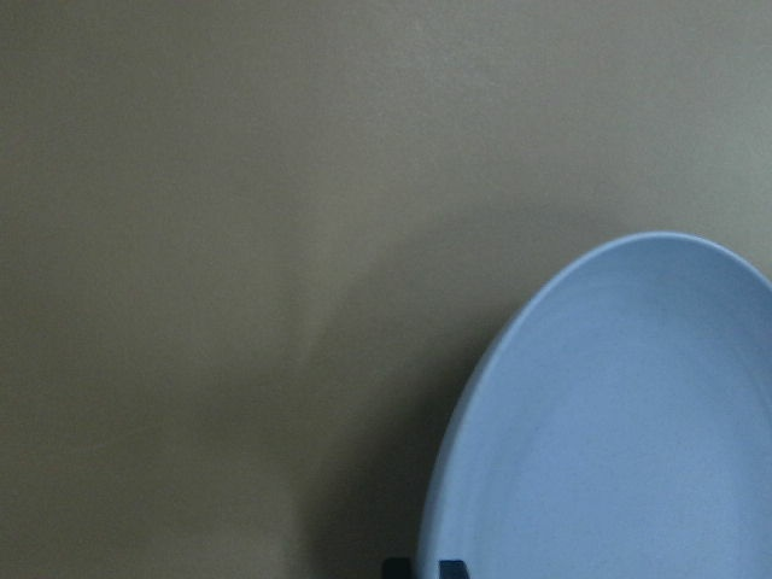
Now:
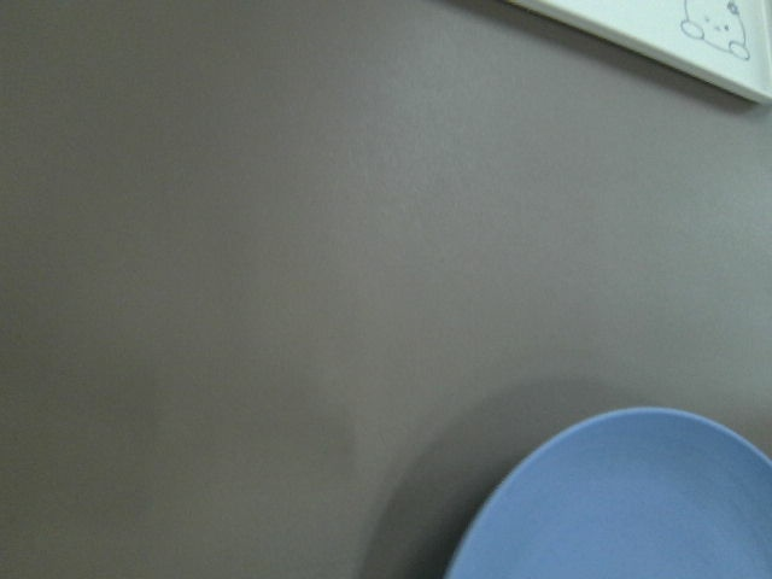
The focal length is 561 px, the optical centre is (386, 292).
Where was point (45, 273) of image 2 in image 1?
out of view
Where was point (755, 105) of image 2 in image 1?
out of view
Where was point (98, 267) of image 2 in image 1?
[27, 25]
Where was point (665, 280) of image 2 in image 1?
[697, 121]
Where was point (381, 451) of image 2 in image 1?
[365, 273]
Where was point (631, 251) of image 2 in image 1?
[662, 84]
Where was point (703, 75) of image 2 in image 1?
out of view
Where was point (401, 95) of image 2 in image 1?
out of view
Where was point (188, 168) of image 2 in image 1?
out of view
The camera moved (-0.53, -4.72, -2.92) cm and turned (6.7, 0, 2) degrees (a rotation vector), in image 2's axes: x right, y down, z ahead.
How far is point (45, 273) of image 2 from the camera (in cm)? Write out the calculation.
Same point in image 1: out of view, so can't triangulate
Depth ≈ 19.8 cm
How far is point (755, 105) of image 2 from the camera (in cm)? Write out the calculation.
Same point in image 1: out of view, so can't triangulate
Depth ≈ 36.1 cm
